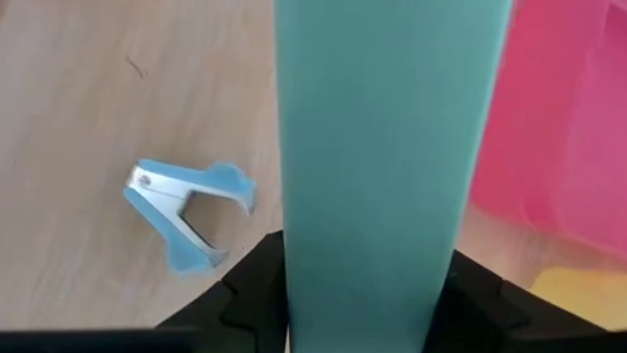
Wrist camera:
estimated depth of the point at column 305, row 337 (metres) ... 0.080
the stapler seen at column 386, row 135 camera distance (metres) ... 0.056
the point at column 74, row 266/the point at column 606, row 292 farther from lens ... point at column 606, row 292
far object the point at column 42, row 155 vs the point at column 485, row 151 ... point at column 485, row 151
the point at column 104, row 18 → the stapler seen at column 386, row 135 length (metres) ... 0.173
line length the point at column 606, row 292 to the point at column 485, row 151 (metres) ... 0.096
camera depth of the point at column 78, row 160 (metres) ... 0.176
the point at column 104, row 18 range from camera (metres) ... 0.179
